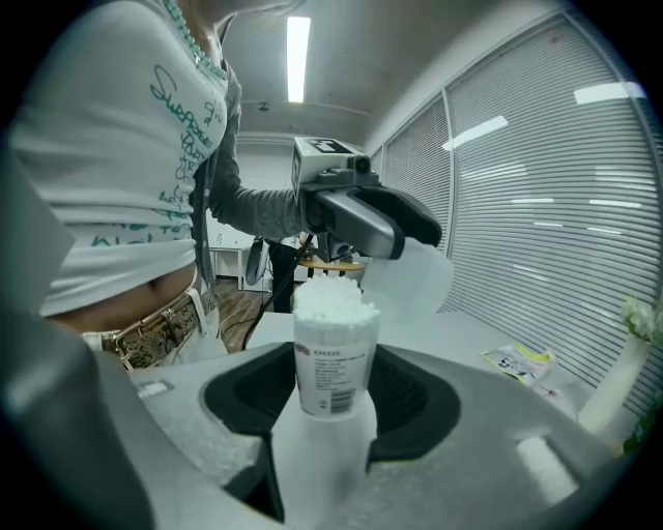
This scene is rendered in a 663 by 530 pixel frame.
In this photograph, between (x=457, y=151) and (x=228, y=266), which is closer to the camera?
(x=457, y=151)

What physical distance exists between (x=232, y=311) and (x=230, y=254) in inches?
56.30

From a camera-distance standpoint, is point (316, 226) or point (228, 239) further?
point (228, 239)

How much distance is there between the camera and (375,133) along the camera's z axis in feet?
6.637

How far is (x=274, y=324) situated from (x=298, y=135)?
11.306 ft

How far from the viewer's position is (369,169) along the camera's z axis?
170 millimetres

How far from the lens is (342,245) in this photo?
204 millimetres

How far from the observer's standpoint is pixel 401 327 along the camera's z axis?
555mm

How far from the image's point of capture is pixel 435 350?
1.348ft

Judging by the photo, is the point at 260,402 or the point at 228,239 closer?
the point at 260,402

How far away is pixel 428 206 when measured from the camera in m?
1.105

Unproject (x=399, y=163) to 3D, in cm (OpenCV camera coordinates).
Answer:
(72.9, -112.6, 148.2)

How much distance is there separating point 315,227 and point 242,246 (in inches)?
109.72

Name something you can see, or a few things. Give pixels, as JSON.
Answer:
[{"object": "cotton swab container", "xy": [333, 356]}]

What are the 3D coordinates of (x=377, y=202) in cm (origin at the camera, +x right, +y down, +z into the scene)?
(5.1, -7.2, 17.1)

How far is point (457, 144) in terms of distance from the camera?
0.757m

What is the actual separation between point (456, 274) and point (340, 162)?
1044mm

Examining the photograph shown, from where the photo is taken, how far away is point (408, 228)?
0.148 m
